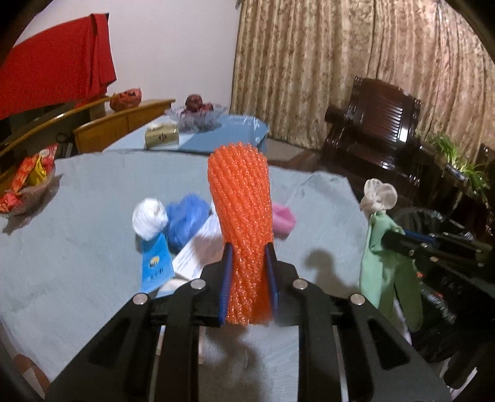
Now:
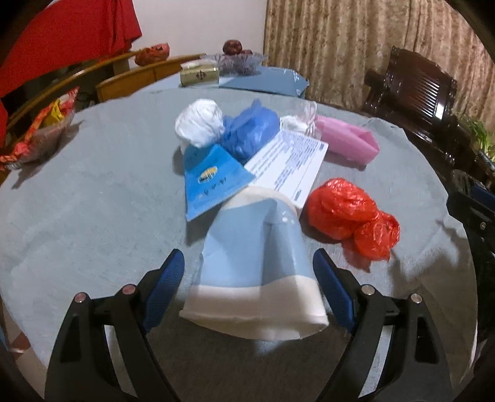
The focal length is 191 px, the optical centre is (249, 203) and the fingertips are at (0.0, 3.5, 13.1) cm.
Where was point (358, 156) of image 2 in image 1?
[277, 230]
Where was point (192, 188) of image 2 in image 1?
[145, 269]
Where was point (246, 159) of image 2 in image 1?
[180, 247]
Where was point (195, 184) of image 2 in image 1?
[147, 267]
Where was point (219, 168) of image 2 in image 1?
[160, 258]
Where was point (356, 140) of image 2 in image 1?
[272, 218]
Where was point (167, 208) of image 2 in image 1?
[132, 277]
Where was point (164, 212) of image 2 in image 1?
[129, 279]
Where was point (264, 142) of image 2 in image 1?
[193, 233]
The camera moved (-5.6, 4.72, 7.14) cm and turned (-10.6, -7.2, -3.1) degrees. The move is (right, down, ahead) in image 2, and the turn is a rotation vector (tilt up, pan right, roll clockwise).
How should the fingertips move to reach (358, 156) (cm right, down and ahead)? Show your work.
Match in image 1: (277, 230)
Lens distortion: too large to triangulate
Estimated depth ≈ 19.8 cm
Right of the camera ≈ 13.1 cm
Down from the camera ≈ -5.6 cm
From the fingertips = (right, down, depth) - fingertips = (13.1, -5.6, 19.8) - (0.0, 3.5, 13.1) = (13.1, -9.1, 6.7) cm
Between the fingers? no
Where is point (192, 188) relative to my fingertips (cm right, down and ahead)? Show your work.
Match in image 1: (145, 269)
Lens distortion: too large to triangulate
Estimated depth ≈ 13.7 cm
Right of the camera ≈ -4.3 cm
Down from the camera ≈ -1.1 cm
From the fingertips = (right, down, depth) - fingertips = (-4.3, -1.1, 13.7) - (0.0, 3.5, 13.1) = (-4.3, -4.6, 0.6) cm
Between the fingers? no
